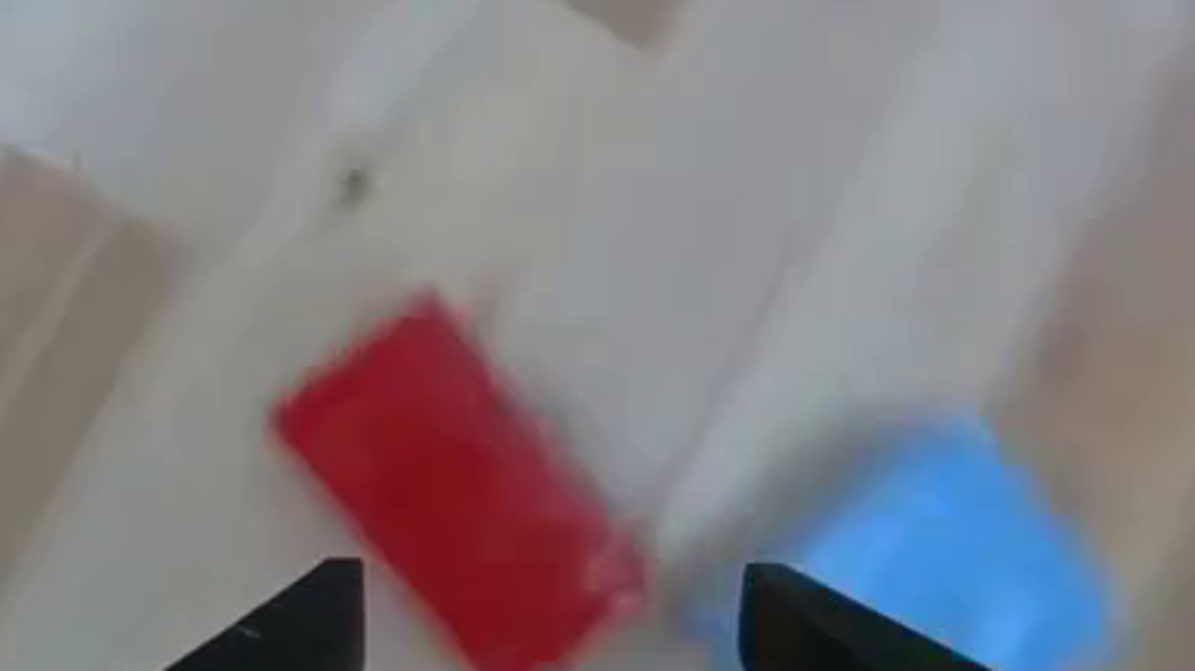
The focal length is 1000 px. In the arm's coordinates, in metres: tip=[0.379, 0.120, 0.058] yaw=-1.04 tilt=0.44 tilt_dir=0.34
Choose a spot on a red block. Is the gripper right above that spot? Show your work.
Red block: at (460, 494)
Going straight down, the gripper lands at: (495, 571)
Gap right in the picture ≈ -0.005 m
Gap up in the picture ≈ 0.012 m
Picture right, in the arm's axes = (cos(yaw), sin(yaw)) = (cos(-1.04), sin(-1.04)) = (0.506, -0.862)
Picture up, in the arm's axes = (-sin(yaw), cos(yaw)) = (0.862, 0.506)
Move = gap right * picture right + gap up * picture up = -0.005 * (0.506, -0.862) + 0.012 * (0.862, 0.506) = (0.008, 0.010) m
Goal = tip + move = (0.379, 0.120) + (0.008, 0.010) = (0.387, 0.130) m
Length of the move = sqrt(0.008^2 + 0.010^2) = 0.013 m
Lined up (within 0.02 m)? 0.013 < 0.02, so yes
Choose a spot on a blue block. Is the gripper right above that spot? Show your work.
Blue block: at (950, 567)
Going straight down, the gripper lands at: (495, 571)
Gap right in the picture ≈ 0.071 m
Gap up in the picture ≈ 0.001 m
Picture right, in the arm's axes = (cos(yaw), sin(yaw)) = (cos(-1.04), sin(-1.04)) = (0.506, -0.862)
Picture up, in the arm's axes = (-sin(yaw), cos(yaw)) = (0.862, 0.506)
Move = gap right * picture right + gap up * picture up = 0.071 * (0.506, -0.862) + 0.001 * (0.862, 0.506) = (0.037, -0.061) m
Goal = tip + move = (0.379, 0.120) + (0.037, -0.061) = (0.416, 0.059) m
Length of the move = sqrt(0.037^2 + (-0.061)^2) = 0.071 m
Lined up (within 0.02 m)? 0.071 >= 0.02, so no
